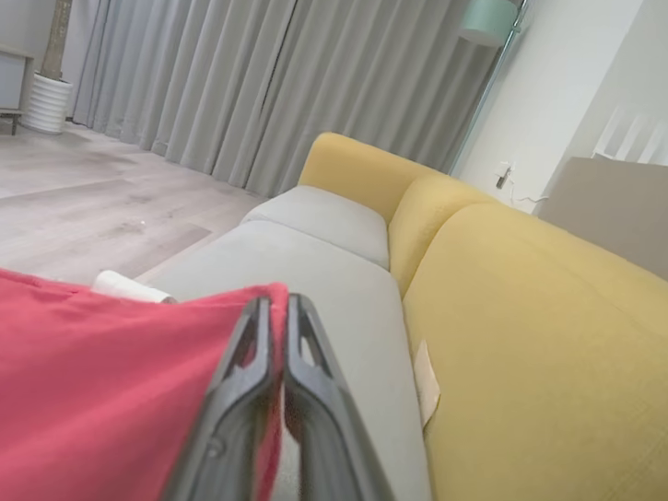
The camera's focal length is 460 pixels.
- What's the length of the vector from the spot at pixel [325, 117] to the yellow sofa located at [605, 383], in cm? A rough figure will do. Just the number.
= 335
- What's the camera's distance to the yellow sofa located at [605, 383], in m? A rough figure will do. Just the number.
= 0.46
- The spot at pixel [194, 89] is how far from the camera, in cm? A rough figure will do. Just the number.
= 358
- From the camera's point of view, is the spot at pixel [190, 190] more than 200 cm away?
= yes
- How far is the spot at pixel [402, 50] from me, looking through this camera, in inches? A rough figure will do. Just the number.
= 136
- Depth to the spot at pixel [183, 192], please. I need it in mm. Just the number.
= 2906
